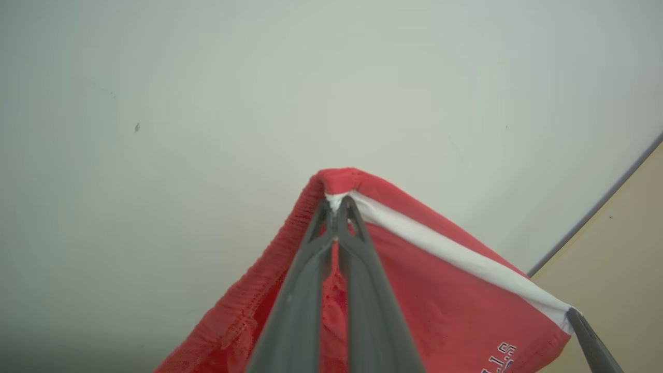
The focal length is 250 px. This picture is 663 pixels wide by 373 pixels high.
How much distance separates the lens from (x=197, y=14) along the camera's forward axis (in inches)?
8.92

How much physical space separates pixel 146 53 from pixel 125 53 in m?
0.017

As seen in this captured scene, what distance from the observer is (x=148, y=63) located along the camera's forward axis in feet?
0.764

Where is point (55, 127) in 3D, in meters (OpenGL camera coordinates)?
(-0.266, 0.068, -0.224)

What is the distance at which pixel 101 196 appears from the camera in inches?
10.79

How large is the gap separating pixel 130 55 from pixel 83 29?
0.038m

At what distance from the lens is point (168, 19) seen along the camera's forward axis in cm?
22.1

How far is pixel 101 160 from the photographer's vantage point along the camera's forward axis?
0.837 feet

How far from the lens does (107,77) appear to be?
0.739 feet

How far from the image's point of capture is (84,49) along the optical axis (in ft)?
0.681

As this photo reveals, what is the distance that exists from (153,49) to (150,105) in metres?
0.054

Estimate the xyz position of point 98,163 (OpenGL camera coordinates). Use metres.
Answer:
(-0.249, 0.037, -0.255)

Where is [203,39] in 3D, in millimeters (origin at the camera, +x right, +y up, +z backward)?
(-127, 156, -239)

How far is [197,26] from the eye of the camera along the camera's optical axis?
23.2 centimetres

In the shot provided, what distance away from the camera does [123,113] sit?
0.244 meters

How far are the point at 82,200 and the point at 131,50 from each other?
17.1 cm
